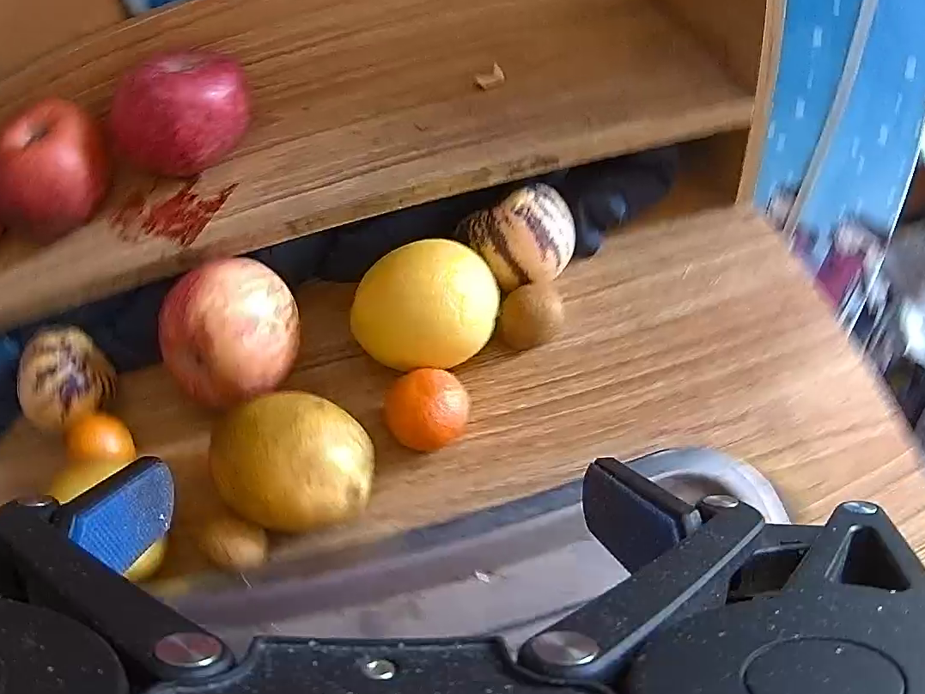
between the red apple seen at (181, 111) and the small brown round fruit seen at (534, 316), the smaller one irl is the small brown round fruit.
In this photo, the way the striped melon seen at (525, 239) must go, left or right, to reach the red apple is left.
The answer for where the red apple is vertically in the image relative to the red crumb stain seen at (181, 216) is up.
